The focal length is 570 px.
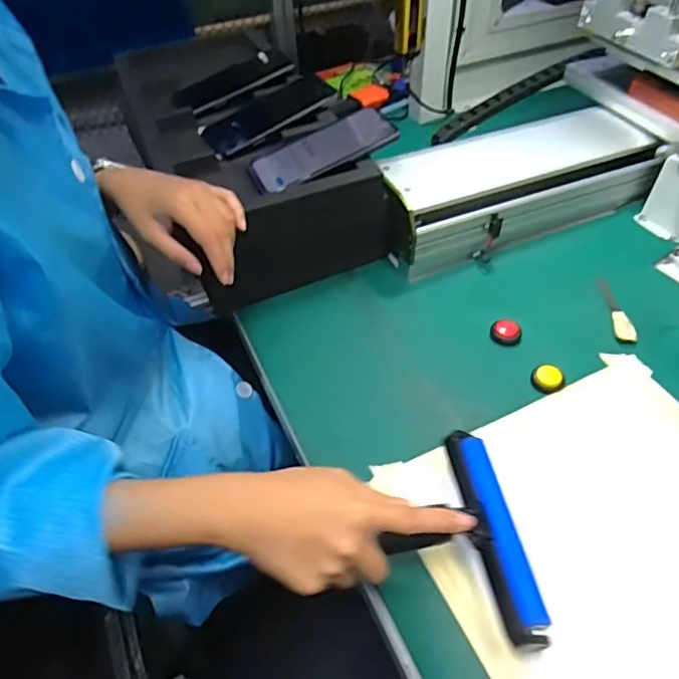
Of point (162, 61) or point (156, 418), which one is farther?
point (162, 61)

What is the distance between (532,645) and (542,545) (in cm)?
9.4

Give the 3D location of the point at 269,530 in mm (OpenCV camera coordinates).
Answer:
(-45, 124, 369)

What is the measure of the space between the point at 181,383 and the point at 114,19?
810 millimetres

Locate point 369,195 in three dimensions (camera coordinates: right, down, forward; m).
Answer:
(0.032, -0.156, 0.617)

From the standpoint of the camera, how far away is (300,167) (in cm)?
61.3

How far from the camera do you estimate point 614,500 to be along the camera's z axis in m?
0.487

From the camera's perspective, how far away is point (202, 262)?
0.545 meters

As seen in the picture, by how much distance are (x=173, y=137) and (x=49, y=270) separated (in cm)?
35.2

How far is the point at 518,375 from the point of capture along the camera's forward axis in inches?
22.52

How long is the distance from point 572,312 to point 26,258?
523 millimetres

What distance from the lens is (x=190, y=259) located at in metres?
0.544

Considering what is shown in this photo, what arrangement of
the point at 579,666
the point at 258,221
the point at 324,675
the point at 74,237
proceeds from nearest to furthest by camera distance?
1. the point at 579,666
2. the point at 74,237
3. the point at 258,221
4. the point at 324,675

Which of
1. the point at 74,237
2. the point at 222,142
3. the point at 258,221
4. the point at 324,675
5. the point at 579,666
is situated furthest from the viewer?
the point at 324,675

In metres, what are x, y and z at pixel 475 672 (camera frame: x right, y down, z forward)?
(0.096, 0.234, 0.400)

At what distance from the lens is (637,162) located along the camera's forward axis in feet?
2.262

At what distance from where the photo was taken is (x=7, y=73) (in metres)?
0.460

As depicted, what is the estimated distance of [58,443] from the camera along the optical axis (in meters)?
0.439

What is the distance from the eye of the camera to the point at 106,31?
1062mm

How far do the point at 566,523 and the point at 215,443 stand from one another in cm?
36.0

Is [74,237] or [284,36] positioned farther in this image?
[284,36]

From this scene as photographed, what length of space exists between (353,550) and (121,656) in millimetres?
288

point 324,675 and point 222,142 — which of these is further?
point 324,675
